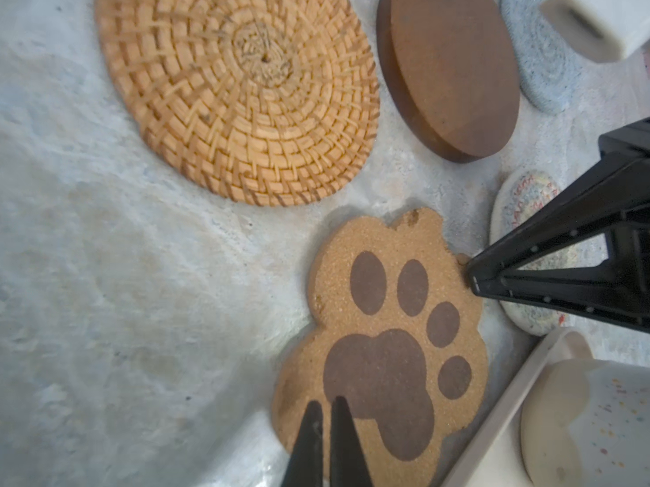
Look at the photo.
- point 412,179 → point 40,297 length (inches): 5.9
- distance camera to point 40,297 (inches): 3.1
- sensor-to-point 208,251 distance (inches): 4.0
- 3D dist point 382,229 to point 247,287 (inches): 2.5
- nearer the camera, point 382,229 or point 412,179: point 382,229
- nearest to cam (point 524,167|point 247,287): point 247,287
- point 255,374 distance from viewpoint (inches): 4.2
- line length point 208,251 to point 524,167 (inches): 7.9
